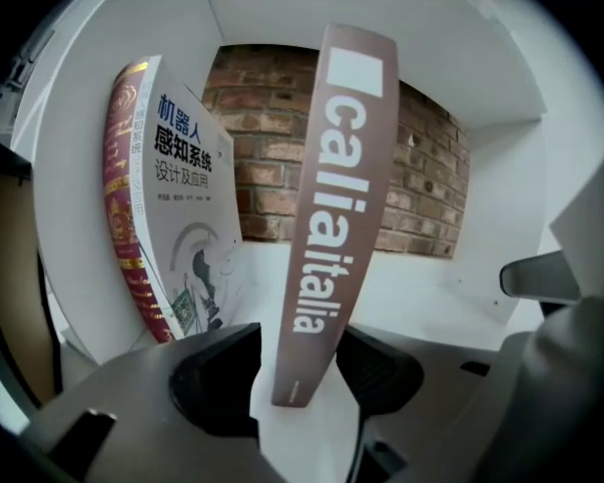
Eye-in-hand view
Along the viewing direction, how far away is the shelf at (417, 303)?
9.9 inches.

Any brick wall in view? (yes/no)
Yes.

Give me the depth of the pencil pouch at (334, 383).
No pencil pouch visible.

